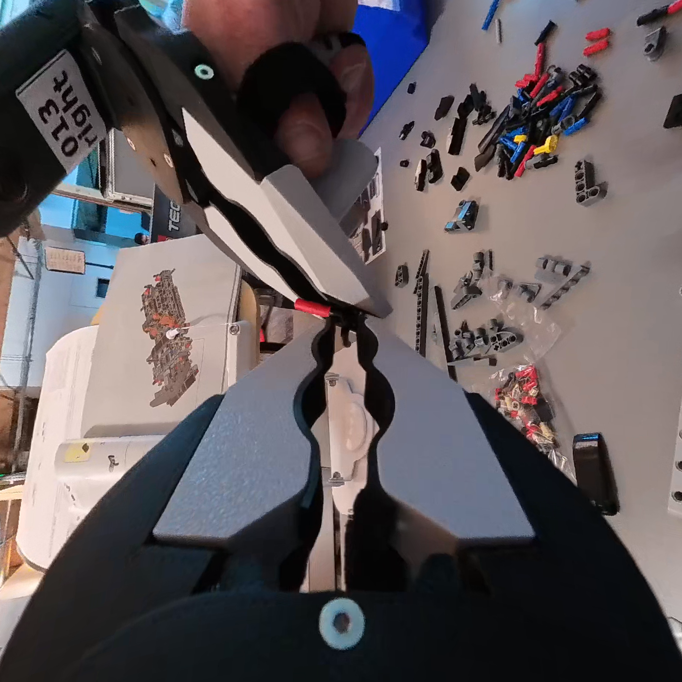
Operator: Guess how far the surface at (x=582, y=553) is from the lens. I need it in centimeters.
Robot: 5.9 cm
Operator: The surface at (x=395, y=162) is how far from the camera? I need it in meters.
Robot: 0.481 m
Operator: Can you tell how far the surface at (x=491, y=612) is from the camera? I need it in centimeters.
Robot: 4.8 cm
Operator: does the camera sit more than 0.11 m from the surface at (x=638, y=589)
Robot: no
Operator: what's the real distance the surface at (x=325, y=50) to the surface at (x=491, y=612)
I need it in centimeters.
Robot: 21.8 cm
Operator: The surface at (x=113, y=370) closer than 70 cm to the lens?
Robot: yes
